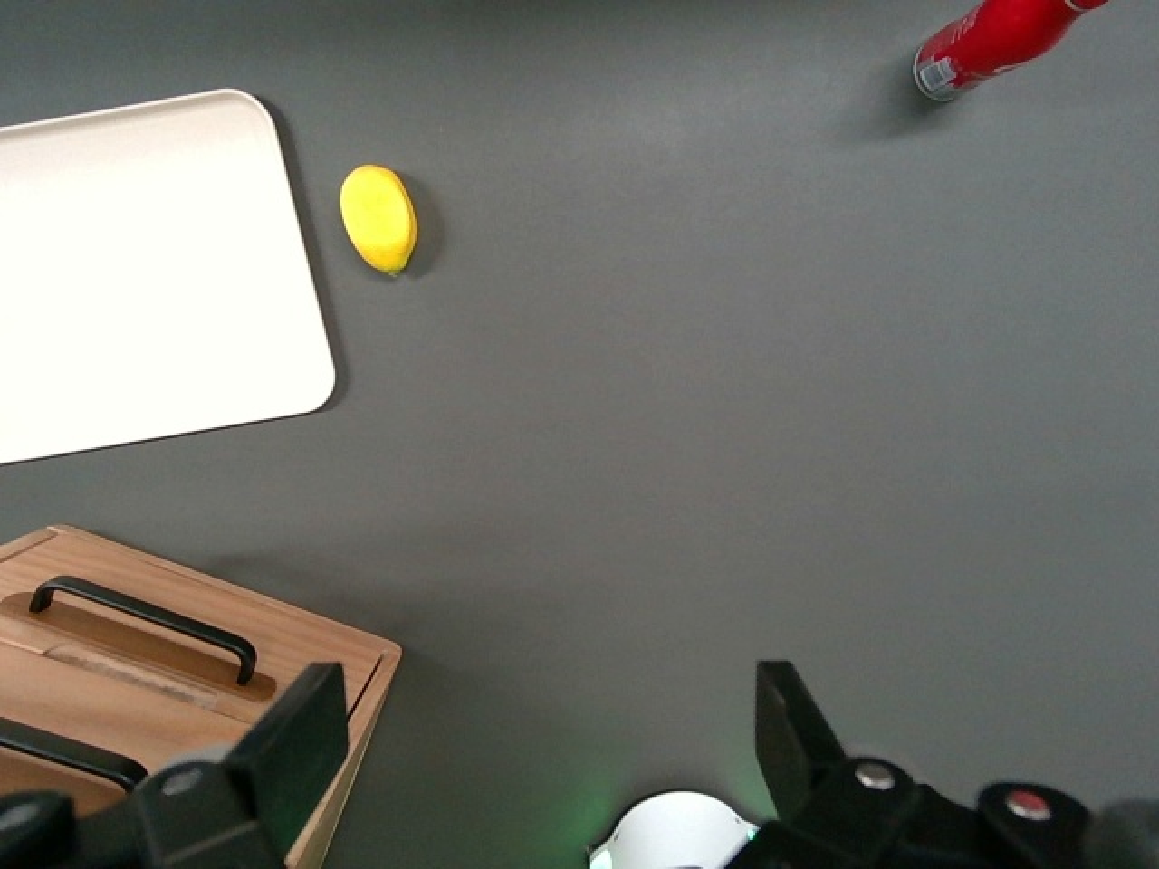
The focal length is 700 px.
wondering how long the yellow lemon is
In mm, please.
around 82 millimeters

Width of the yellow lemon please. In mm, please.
It's about 55 millimeters across.

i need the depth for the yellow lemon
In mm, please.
Its depth is about 556 millimeters.

